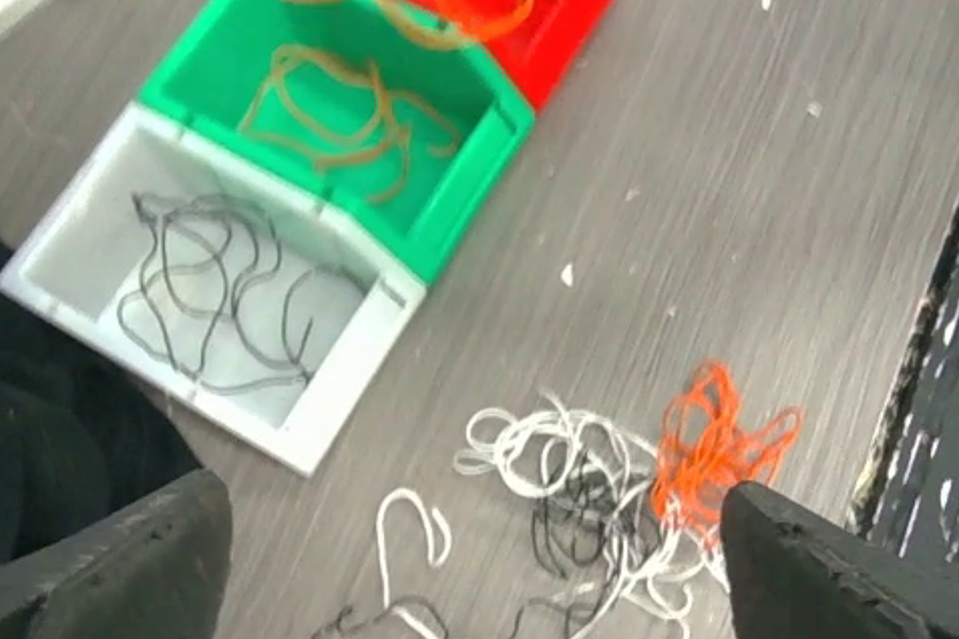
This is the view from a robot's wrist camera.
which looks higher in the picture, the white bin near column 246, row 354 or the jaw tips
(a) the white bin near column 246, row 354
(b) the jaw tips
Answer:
a
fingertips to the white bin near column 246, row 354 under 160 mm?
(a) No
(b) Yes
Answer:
a
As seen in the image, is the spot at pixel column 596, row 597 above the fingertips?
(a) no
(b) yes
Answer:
a
